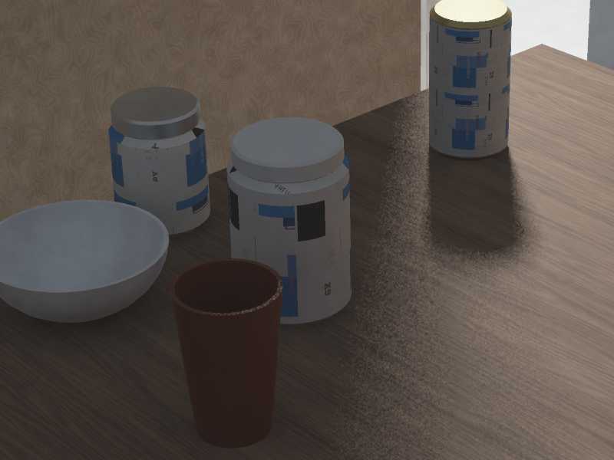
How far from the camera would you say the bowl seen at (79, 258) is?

Around 1.32 m.

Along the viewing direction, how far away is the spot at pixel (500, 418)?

Around 1.14 m.

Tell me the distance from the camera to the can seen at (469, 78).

Around 1.42 m.

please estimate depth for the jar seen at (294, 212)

Around 1.19 m.

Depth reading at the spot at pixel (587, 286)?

Around 1.28 m.

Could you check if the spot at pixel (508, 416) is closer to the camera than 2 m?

Yes.

